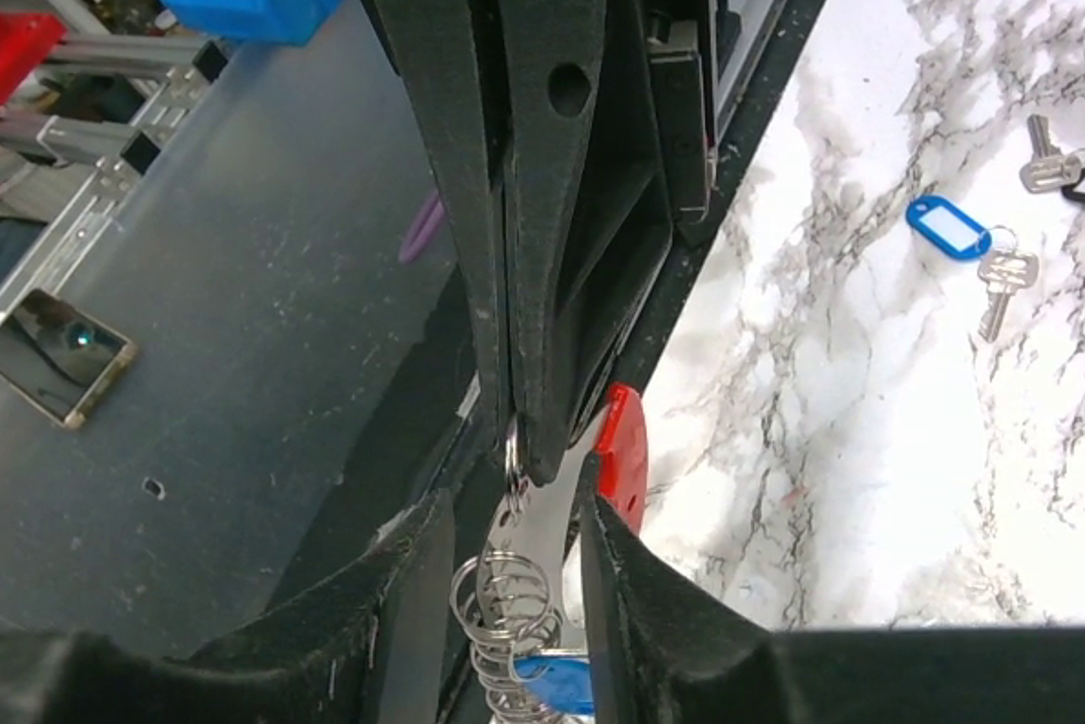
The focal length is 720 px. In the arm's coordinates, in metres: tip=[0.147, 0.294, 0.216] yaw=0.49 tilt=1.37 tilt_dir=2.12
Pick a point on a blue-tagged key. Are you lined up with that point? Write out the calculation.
Blue-tagged key: pixel (961, 236)
Going straight down, the gripper lands at: (670, 667)
Error right in the image ≈ 0.170 m
Error up in the image ≈ 0.198 m
Image right, in the arm's axes = (cos(yaw), sin(yaw)) = (cos(0.49), sin(0.49)) = (0.882, 0.471)
Image up, in the arm's axes = (-sin(yaw), cos(yaw)) = (-0.471, 0.882)
Move = error right · image right + error up · image up = 0.170 · (0.882, 0.471) + 0.198 · (-0.471, 0.882) = (0.057, 0.255) m
New position = tip + move = (0.147, 0.294) + (0.057, 0.255) = (0.204, 0.549) m
Length of the move = √(0.057² + 0.255²) = 0.261 m
Lined up (within 0.02 m)? 0.261 ≥ 0.02, so no
